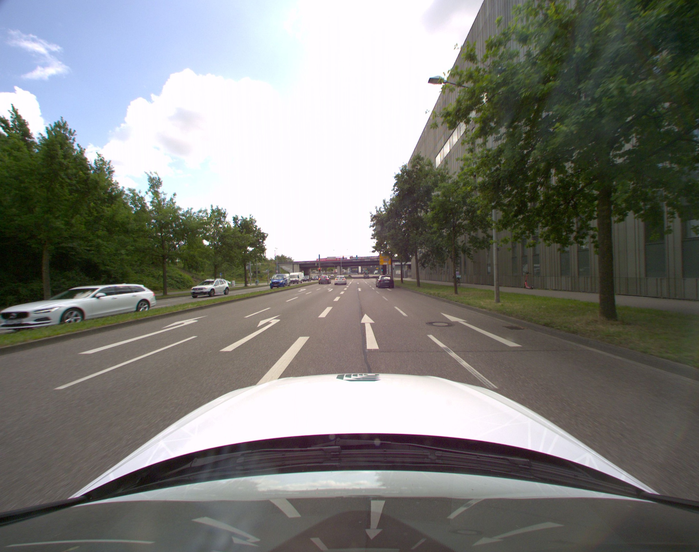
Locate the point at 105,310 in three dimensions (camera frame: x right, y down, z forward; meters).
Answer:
(-9.80, 1.41, 10.28)

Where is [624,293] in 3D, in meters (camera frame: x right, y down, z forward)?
(13.20, 0.91, 12.76)

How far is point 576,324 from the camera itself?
6282mm

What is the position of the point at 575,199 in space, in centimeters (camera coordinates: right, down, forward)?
(738, -247, 871)

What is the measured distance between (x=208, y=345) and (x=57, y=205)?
18626 mm

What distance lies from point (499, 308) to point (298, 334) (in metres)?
7.24

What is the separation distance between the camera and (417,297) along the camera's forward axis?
17022 mm

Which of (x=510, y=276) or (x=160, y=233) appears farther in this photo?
(x=160, y=233)

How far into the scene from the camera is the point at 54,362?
4833 mm

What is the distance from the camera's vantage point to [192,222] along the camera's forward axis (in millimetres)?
29546

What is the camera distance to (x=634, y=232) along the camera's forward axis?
40.0ft

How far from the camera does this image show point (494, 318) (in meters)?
8.77

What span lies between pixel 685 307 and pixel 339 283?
33947mm

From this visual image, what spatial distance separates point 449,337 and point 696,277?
1161cm

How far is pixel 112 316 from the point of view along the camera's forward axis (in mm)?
9373

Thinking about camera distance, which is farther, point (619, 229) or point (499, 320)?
point (619, 229)

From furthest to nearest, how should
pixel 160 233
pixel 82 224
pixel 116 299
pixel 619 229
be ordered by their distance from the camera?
pixel 160 233
pixel 82 224
pixel 619 229
pixel 116 299

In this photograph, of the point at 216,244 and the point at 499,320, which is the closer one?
the point at 499,320

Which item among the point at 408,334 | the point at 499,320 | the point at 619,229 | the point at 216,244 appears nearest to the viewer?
the point at 408,334

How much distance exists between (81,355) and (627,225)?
20134 mm

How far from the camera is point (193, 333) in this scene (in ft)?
23.3

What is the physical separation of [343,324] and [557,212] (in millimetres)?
8502

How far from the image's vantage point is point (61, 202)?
51.0ft
